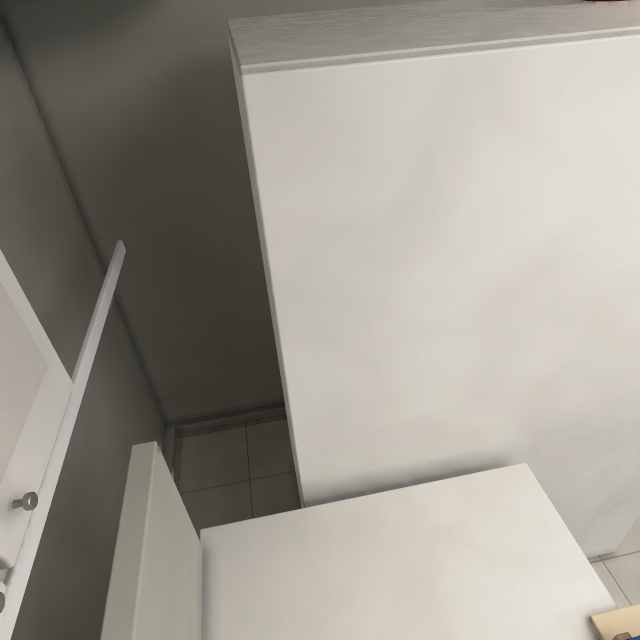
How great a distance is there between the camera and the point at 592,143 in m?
0.826

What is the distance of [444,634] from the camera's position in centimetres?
100.4

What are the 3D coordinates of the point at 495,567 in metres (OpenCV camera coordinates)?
(0.416, 0.586, 1.106)

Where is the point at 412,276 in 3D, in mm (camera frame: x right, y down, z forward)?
(184, -86, 927)

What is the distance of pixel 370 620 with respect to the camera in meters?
1.034

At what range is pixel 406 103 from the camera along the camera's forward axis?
726mm

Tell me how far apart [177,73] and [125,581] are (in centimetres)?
156.6

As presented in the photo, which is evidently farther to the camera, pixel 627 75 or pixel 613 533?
pixel 613 533

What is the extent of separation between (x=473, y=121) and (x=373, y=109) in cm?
17.3

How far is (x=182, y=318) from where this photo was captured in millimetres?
2231

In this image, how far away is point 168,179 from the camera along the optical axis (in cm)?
183.4

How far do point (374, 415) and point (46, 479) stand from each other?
0.711 m

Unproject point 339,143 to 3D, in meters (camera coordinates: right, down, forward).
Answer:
(0.031, -0.281, 0.744)

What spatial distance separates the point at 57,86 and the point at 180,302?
956 millimetres

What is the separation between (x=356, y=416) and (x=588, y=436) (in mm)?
768

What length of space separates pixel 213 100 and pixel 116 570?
1.535m

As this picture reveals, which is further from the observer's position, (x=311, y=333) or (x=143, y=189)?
(x=143, y=189)

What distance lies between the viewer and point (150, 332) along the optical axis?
7.367 ft

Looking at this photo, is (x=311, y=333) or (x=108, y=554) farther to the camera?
(x=108, y=554)

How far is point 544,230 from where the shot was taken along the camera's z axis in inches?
36.20

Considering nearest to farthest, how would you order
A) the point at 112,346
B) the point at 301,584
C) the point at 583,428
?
the point at 301,584, the point at 583,428, the point at 112,346

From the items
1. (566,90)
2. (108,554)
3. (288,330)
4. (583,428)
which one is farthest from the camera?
(108,554)

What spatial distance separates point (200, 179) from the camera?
185.7cm
